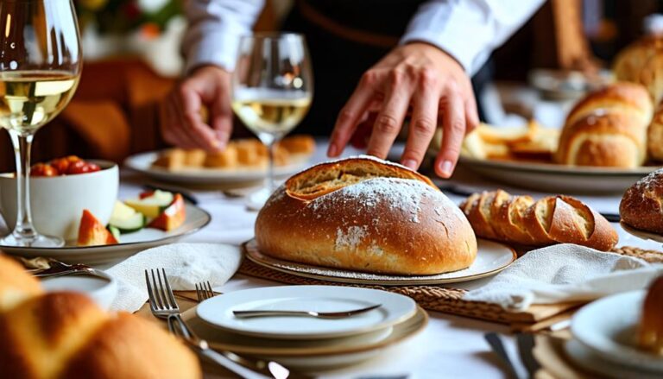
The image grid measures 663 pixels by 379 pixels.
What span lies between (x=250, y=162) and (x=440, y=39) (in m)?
0.60

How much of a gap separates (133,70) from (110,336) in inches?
159

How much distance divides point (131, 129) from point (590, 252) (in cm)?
320

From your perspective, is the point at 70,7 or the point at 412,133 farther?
the point at 412,133

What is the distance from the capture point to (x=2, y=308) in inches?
23.9

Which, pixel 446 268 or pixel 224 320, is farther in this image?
pixel 446 268

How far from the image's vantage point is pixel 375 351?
77 centimetres

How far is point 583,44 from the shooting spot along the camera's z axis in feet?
20.8

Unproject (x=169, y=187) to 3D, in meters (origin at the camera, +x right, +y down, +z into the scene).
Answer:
(-0.37, 0.00, 1.91)

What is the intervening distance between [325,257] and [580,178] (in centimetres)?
81

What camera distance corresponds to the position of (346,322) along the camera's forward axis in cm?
81

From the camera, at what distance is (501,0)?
2.01m

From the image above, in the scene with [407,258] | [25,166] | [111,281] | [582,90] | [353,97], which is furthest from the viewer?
[582,90]

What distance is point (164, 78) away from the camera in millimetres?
4695

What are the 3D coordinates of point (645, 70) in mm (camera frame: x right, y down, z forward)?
(1014, -385, 2697)

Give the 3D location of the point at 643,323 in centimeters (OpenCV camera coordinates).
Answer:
(26, 11, 68)

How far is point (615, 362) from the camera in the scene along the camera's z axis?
686 millimetres

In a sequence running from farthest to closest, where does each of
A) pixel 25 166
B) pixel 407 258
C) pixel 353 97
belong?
pixel 353 97
pixel 25 166
pixel 407 258

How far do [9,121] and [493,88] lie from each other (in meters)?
4.60

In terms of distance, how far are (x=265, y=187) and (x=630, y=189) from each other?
33.8 inches

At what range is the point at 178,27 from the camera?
4.95 meters

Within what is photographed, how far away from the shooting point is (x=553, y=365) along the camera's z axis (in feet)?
2.40

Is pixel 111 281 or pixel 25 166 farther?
pixel 25 166
